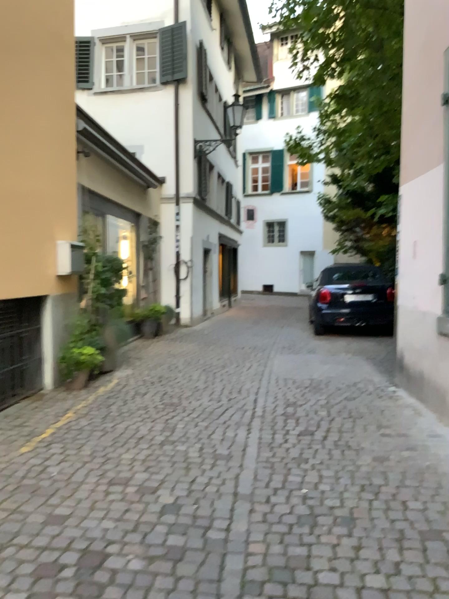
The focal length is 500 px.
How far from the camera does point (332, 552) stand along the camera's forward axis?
2.26 metres

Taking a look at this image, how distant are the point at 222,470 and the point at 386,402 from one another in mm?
2102

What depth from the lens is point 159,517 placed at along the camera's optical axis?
2.57 metres

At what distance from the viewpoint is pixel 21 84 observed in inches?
170

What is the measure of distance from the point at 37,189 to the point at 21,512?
9.90ft

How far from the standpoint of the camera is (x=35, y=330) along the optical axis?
15.7ft

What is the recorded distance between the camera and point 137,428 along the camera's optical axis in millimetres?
3938

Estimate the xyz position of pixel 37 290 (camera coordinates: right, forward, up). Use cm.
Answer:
(-174, 468, 3)

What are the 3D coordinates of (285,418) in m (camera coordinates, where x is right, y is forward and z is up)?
(0.52, 4.24, -1.06)

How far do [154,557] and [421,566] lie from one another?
116cm

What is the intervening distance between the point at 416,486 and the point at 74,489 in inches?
77.7

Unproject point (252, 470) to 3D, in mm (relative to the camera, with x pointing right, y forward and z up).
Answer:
(184, 3182, -1126)

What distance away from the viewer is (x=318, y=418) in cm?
422

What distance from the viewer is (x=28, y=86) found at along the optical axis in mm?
4441

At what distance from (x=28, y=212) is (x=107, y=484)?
8.67 ft

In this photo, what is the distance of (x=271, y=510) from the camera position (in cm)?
265

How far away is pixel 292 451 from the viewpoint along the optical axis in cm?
350
